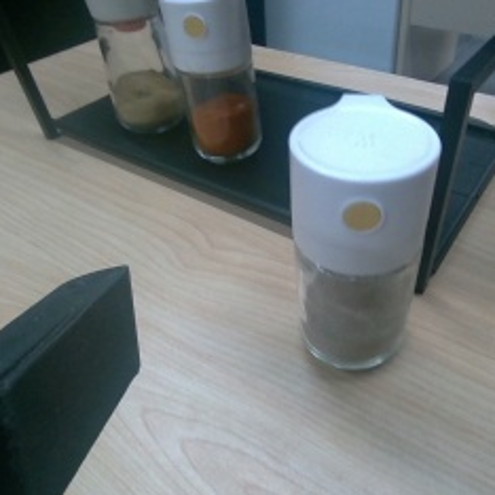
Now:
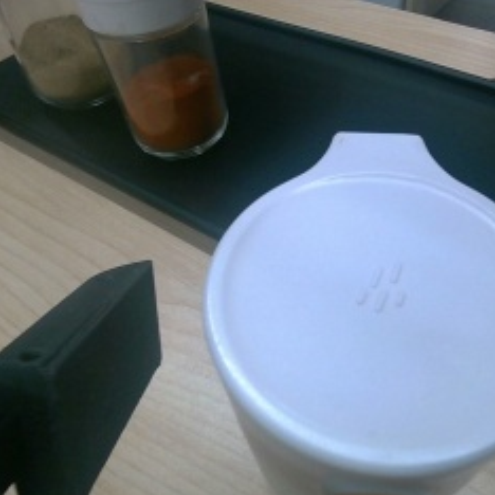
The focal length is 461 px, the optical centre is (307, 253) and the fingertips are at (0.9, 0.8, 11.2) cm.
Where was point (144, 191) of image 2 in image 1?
[203, 180]
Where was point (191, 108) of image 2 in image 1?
[238, 125]
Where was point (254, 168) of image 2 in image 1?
[280, 169]
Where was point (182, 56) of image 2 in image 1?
[234, 93]
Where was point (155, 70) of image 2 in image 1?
[216, 100]
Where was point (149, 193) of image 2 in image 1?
[206, 181]
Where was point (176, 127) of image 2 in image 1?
[227, 138]
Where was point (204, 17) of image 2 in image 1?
[252, 70]
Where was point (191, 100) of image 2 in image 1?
[238, 119]
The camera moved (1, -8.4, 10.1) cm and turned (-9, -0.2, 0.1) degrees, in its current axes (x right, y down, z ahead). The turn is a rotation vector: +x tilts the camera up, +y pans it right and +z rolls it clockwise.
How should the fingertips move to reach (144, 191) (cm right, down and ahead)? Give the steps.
Match in image 1: (203, 180)
Lens distortion: small
Without the rotation = (203, 180) rotated by (9, 0.2, -0.1) degrees = (201, 104)
Parallax in y = 104 - 191 = -87 px
Pixels from centre = 104 - 253 = -149 px
Depth = (focal length * move down - pixels from centre * move ahead) / parallax = (461 * (-8.4) - (-149) * 10.1) / (-87) = (-3872.4 - (-1504.9)) / (-87) = -2367.5 / (-87) = 27.2 cm
Right of the camera = (x - centre x) * depth / focal length = (144 - 307) * 27.2 / 461 = -9.6 cm
Down from the camera = (y - centre y) * depth / focal length = (191 - 253) * 27.2 / 461 = -3.7 cm
From the fingertips = (right, down, depth) - fingertips = (-9.6, -3.7, 27.2) - (0.9, 0.8, 11.2) = (-10.5, -4.5, 16.0) cm
Is that point where the fingertips would close? no
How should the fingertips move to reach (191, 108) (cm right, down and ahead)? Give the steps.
Match in image 1: (238, 125)
Lens distortion: small
Without the rotation = (238, 125) rotated by (9, 0.2, -0.1) degrees = (235, 43)
Parallax in y = 43 - 108 = -65 px
Pixels from centre = 43 - 253 = -210 px
Depth = (focal length * move down - pixels from centre * move ahead) / parallax = (461 * (-8.4) - (-210) * 10.1) / (-65) = (-3872.4 - (-2121)) / (-65) = -1751.4 / (-65) = 26.9 cm
Right of the camera = (x - centre x) * depth / focal length = (191 - 307) * 26.9 / 461 = -6.8 cm
Down from the camera = (y - centre y) * depth / focal length = (108 - 253) * 26.9 / 461 = -8.5 cm
From the fingertips = (right, down, depth) - fingertips = (-6.8, -8.5, 26.9) - (0.9, 0.8, 11.2) = (-7.7, -9.3, 15.7) cm
Is that point where the fingertips would close? no
